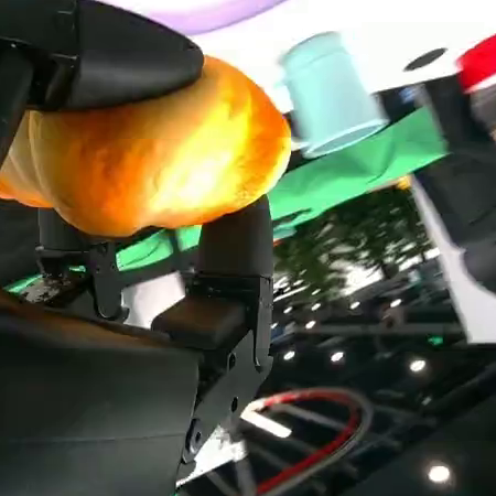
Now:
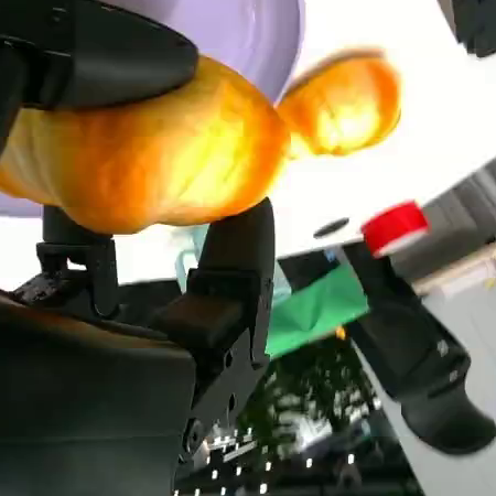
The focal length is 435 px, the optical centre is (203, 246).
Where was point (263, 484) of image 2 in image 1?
[311, 321]
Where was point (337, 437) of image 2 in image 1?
[385, 283]
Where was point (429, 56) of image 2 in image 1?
out of view
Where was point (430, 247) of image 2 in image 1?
out of view
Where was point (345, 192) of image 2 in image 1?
[453, 13]
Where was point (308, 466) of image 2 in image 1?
[352, 308]
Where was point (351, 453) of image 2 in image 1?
[397, 298]
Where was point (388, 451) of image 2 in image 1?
[435, 297]
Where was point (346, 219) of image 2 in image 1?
[443, 50]
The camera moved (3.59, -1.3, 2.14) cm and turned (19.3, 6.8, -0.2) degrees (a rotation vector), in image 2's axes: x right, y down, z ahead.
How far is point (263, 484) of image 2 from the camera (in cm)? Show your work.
Match in image 1: (311, 321)
Lens distortion: small
With the camera's turn undone = (311, 321) rotated by (-19.3, -6.8, 0.2) degrees = (266, 484)
Shift in x = 266 - 263 = 3 px, too small to triangulate
Depth ≈ 436.8 cm
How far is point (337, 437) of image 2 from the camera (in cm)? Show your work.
Match in image 1: (385, 283)
Lens distortion: small
With the camera's turn undone = (385, 283) rotated by (-19.3, -6.8, 0.2) degrees = (339, 437)
Shift in x = 339 - 337 = 2 px, too small to triangulate
Depth ≈ 442.3 cm
